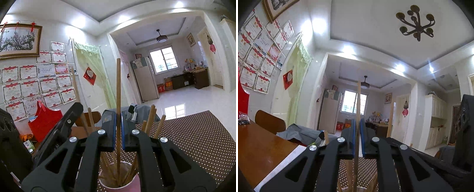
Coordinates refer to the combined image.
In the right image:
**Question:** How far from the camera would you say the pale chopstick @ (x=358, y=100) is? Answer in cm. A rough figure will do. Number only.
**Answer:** 14

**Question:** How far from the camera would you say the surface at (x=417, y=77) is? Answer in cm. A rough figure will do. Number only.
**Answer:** 248

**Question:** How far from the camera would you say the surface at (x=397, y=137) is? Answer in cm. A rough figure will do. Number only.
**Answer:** 309

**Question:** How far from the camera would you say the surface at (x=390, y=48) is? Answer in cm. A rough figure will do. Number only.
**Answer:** 179

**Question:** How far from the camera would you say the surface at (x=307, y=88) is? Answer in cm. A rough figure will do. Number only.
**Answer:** 195

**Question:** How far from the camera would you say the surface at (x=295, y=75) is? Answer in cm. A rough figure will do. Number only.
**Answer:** 156

